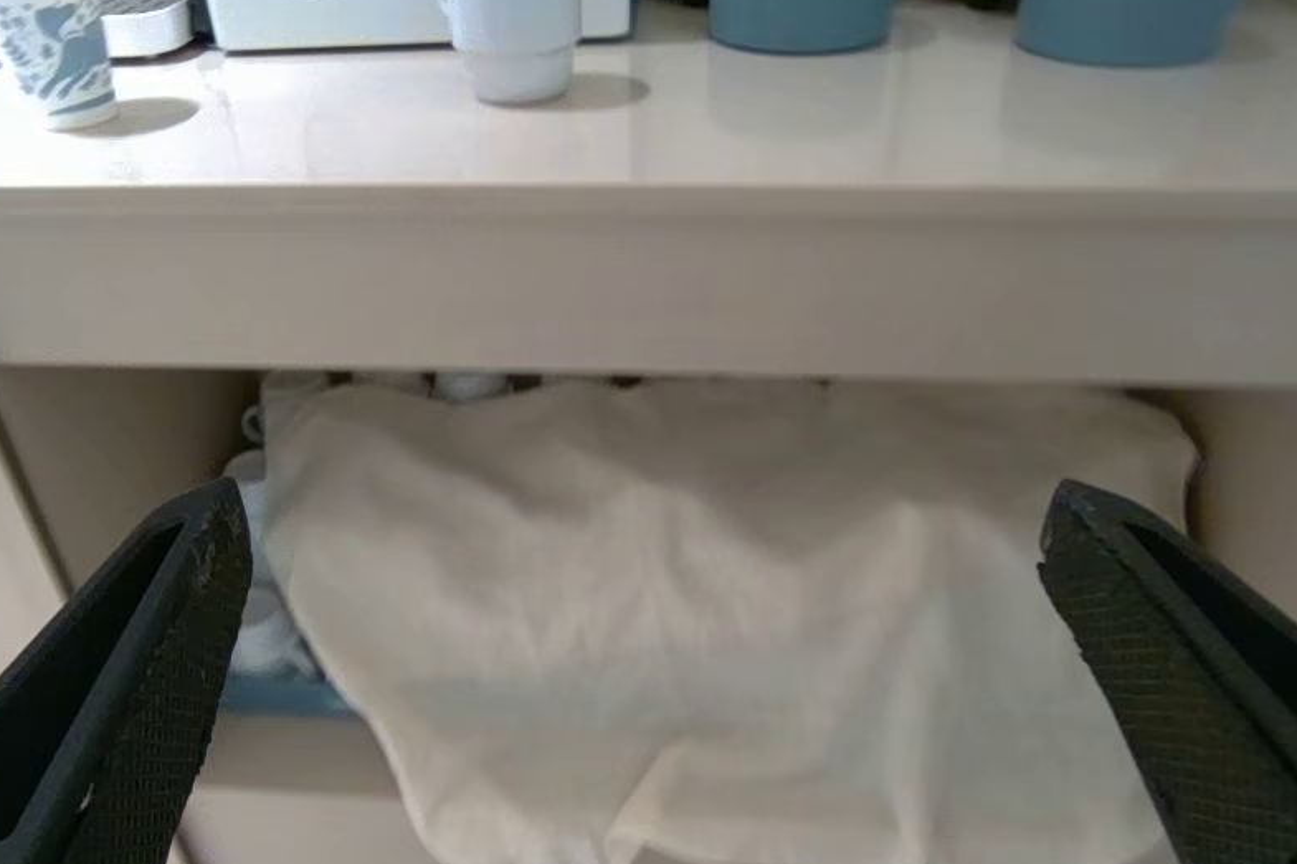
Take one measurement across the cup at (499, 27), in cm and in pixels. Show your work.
True size ≈ 7.2 cm
Edges: (450, 27), (580, 27)
Size in pixels = 580 - 450 = 130 px
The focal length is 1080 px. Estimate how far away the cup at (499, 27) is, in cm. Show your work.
Distance = focal length × true size / size in pixels = 1080 × 7.2 / 130 = 59.8 cm
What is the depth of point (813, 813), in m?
0.804
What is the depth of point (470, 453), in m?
0.864
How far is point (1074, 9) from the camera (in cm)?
62.5
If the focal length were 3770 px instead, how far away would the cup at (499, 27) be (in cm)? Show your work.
Distance = focal length × true size / size in pixels = 3770 × 7.2 / 130 = 208.8 cm
